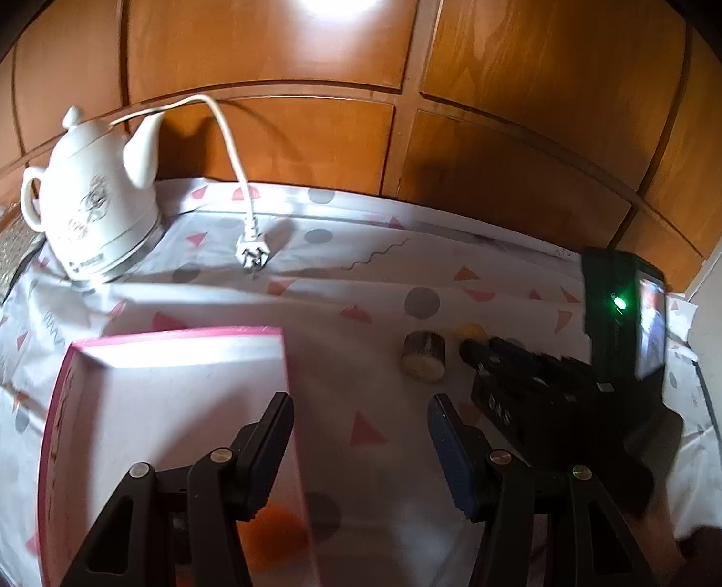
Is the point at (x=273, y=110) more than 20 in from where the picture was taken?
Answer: No.
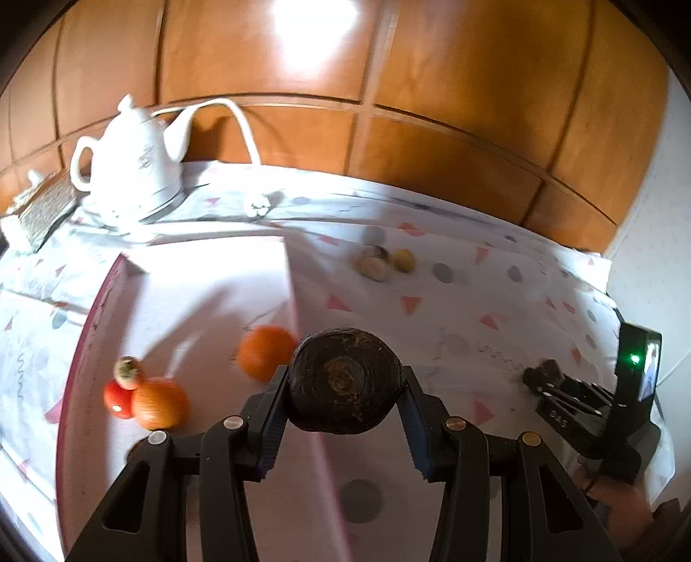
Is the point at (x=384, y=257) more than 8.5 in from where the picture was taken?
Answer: Yes.
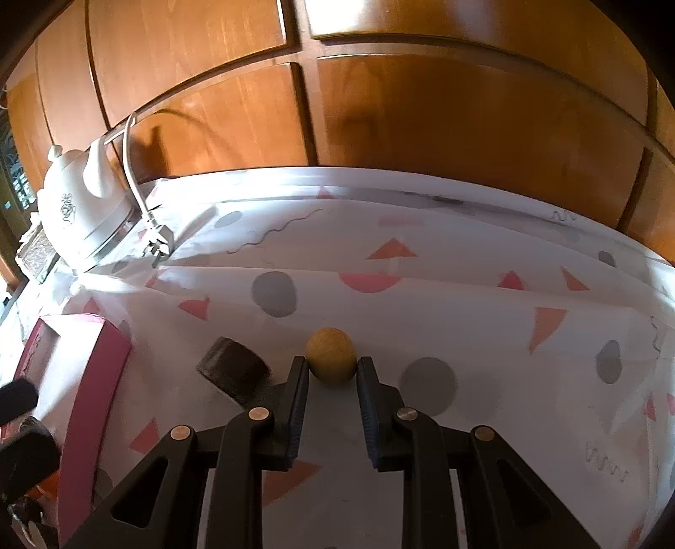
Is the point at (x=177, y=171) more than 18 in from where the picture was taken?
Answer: No.
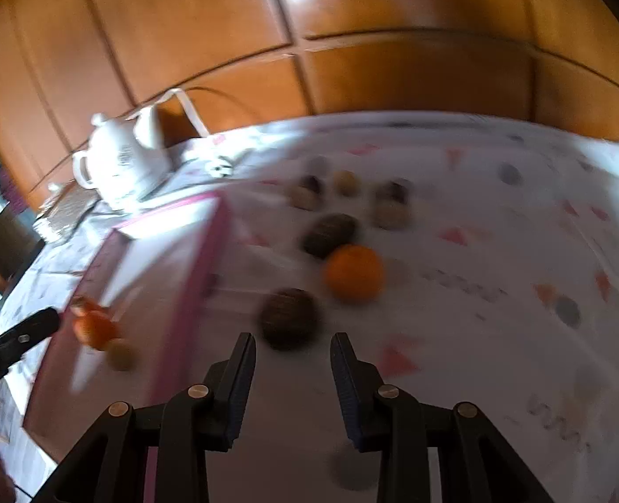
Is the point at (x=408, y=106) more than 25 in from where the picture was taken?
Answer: No.
